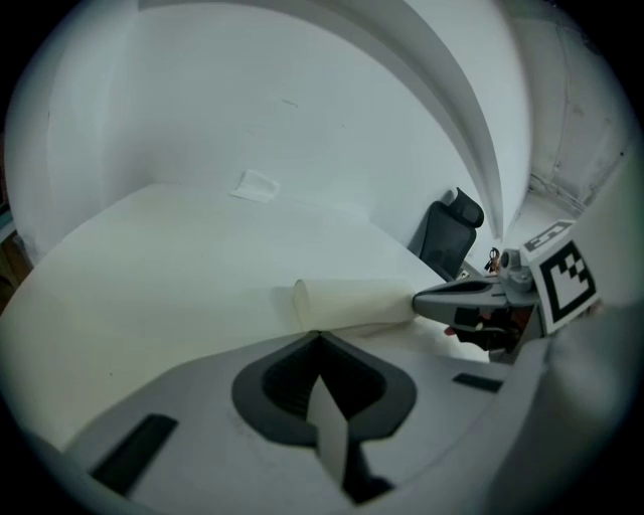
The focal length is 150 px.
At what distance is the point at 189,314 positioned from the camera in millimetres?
99

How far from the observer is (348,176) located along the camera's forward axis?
1.606 ft

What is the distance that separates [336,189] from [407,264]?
0.34 meters

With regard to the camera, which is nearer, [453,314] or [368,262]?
[453,314]

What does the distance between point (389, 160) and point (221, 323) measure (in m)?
0.67

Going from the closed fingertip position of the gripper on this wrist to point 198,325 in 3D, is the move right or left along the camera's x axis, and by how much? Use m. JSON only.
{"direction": "left", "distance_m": 0.105}

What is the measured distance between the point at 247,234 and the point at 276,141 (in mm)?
312

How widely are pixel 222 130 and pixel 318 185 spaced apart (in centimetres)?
32.5

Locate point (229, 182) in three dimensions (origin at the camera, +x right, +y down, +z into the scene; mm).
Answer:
(-261, -214, 371)

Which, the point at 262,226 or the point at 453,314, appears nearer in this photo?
the point at 453,314

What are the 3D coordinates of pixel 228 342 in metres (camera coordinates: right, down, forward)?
(-0.070, 0.065, 0.096)

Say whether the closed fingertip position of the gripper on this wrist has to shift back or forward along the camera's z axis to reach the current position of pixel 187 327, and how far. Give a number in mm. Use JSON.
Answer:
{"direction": "back", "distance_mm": 20}

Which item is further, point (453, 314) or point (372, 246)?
point (372, 246)

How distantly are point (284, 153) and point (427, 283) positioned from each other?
502 mm

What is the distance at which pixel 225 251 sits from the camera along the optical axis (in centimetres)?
17.7

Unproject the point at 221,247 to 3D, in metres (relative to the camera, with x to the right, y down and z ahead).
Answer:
(-0.131, -0.012, 0.180)

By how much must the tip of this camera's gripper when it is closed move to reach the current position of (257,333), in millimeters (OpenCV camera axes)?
(-61, 9, 2)

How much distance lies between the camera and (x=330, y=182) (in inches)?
19.00

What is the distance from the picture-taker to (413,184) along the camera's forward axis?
0.60 m

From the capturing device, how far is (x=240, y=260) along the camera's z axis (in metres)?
0.18

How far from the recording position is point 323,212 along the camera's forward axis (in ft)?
1.53

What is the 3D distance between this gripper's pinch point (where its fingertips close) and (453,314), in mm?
119

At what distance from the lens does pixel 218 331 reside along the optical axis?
100 mm

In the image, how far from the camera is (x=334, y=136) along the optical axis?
0.39 metres

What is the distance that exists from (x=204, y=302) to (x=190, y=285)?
0.03 m

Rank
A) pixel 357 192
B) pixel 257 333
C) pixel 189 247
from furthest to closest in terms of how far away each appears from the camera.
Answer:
pixel 357 192, pixel 189 247, pixel 257 333

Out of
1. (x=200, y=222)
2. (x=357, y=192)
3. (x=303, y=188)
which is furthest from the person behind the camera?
(x=357, y=192)
